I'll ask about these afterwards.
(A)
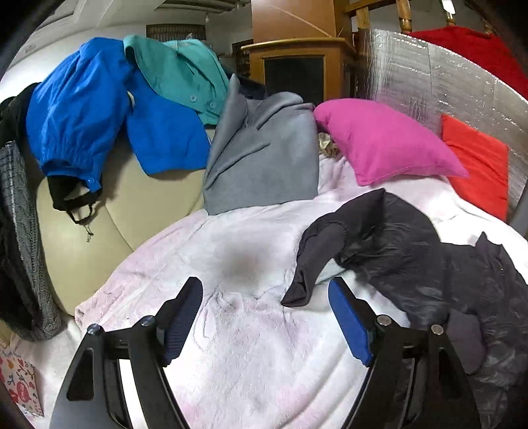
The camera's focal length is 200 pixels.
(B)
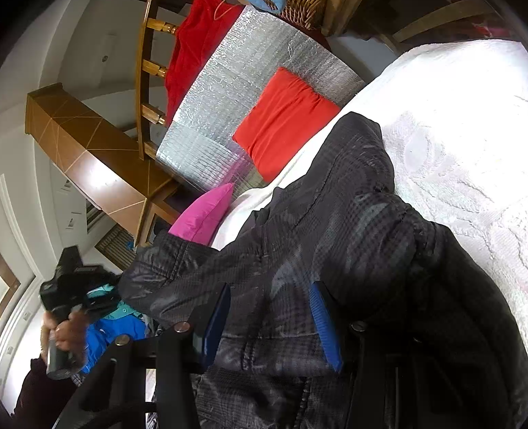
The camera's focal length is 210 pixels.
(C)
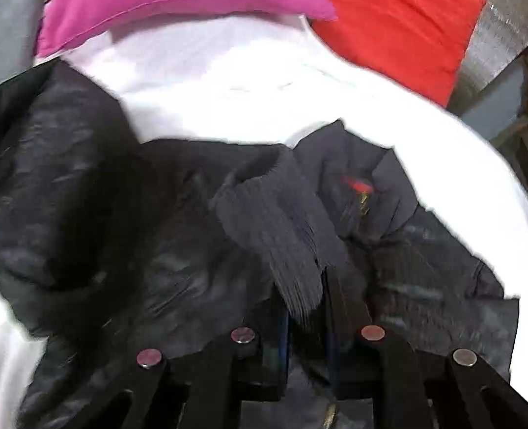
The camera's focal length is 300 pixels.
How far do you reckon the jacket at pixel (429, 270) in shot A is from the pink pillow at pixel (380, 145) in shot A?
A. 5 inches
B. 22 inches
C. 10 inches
C. 10 inches
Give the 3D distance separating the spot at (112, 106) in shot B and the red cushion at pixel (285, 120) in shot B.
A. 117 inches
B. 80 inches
A. 117 inches
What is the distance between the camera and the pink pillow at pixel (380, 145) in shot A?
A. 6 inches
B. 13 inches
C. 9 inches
B. 13 inches
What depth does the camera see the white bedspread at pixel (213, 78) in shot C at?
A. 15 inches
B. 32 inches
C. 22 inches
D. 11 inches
A. 15 inches
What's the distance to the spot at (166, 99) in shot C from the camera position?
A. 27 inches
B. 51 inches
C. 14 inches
C. 14 inches
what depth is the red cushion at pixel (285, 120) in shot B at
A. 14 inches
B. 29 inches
B. 29 inches
